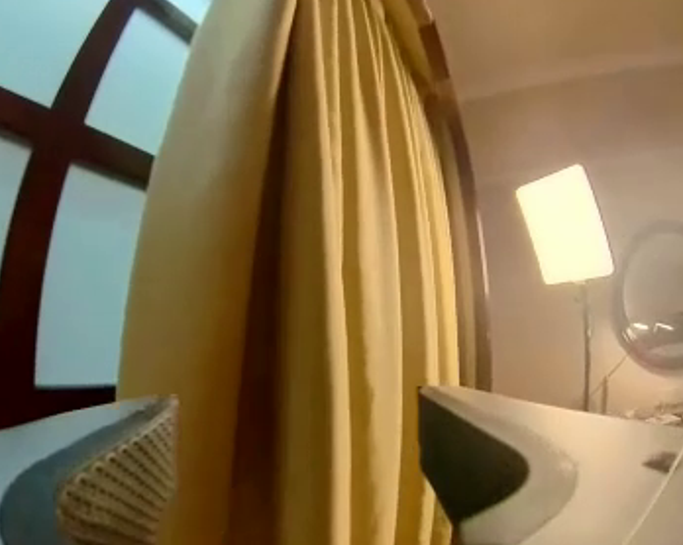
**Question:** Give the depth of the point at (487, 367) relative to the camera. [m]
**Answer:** 1.142 meters

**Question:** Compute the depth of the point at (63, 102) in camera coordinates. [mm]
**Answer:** 192 millimeters

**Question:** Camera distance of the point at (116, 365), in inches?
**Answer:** 9.6 inches

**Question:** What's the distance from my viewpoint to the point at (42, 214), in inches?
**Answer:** 7.3 inches

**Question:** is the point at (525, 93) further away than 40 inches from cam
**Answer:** yes

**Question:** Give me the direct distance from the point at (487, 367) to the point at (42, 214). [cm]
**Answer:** 135.9 centimeters

